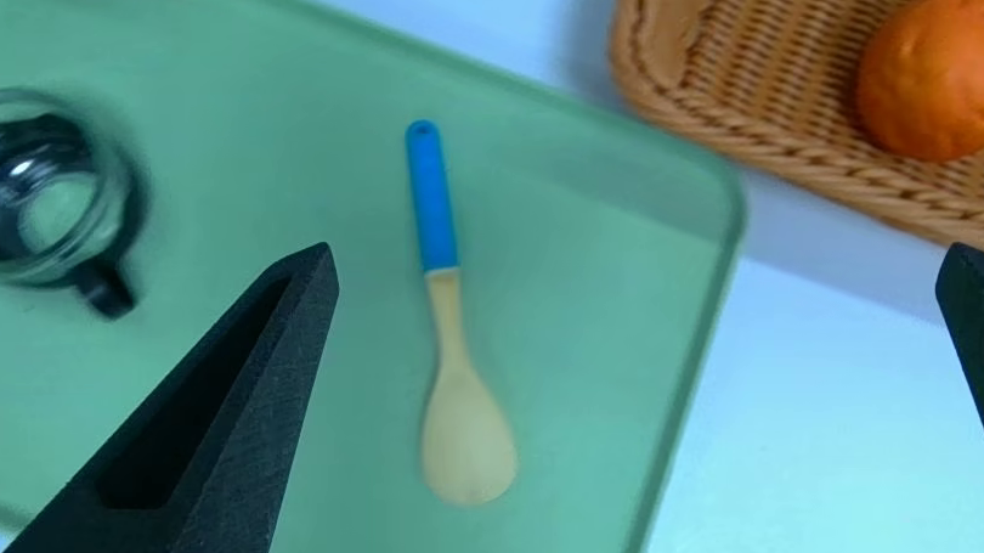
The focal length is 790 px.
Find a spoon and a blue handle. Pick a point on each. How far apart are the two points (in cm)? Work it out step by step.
Spoon: pixel (465, 434), depth ≈ 34.0 cm
Blue handle: pixel (428, 169), depth ≈ 36.4 cm
Offset in the image plane ≈ 12.0 cm
Depth offset = 36.4 - 34.0 = 2.4 cm
Distance = √(offset in the image plane² + depth offset²) = √(12.0² + 2.4²) = 12.2 cm
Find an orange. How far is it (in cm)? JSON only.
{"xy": [956, 51], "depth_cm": 32.5}
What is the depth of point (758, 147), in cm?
30.2
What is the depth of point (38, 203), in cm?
35.3
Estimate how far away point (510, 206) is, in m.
0.37
